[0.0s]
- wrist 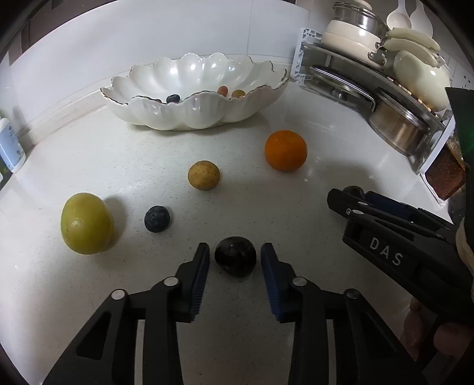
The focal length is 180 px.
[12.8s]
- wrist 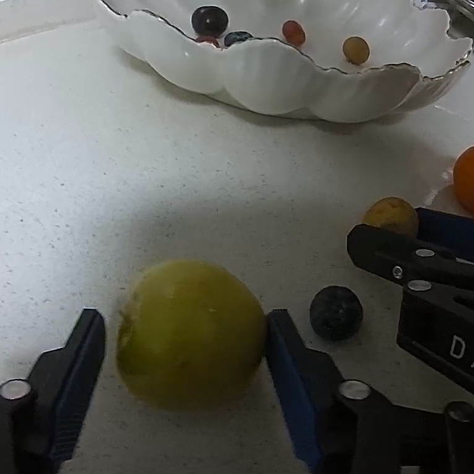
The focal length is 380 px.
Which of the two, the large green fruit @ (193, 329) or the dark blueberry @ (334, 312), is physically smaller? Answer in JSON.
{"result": "dark blueberry"}
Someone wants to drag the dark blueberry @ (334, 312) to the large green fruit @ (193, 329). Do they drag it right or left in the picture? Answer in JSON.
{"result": "left"}
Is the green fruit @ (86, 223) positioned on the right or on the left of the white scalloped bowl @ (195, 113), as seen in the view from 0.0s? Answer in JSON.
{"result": "left"}
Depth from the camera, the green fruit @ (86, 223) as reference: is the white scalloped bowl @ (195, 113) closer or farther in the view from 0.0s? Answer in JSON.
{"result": "farther"}
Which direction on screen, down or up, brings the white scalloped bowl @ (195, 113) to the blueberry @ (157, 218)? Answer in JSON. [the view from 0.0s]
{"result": "down"}
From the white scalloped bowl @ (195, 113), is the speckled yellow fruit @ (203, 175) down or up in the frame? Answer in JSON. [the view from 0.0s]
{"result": "down"}
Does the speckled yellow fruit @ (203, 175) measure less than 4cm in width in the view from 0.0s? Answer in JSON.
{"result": true}
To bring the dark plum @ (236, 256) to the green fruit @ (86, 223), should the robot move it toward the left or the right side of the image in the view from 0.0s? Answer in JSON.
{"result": "left"}
